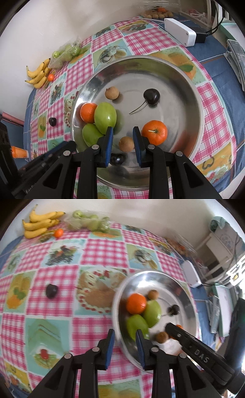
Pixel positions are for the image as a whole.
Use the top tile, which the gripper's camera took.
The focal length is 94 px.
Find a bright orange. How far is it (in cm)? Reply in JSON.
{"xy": [88, 112], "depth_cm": 16.0}
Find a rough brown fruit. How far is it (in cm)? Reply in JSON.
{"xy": [112, 93], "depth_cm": 17.1}
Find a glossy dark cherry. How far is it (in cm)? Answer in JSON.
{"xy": [151, 96], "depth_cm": 14.2}
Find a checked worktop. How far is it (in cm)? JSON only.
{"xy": [145, 39], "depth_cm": 21.7}
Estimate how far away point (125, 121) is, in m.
0.166
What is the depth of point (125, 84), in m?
0.188
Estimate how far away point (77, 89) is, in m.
0.244
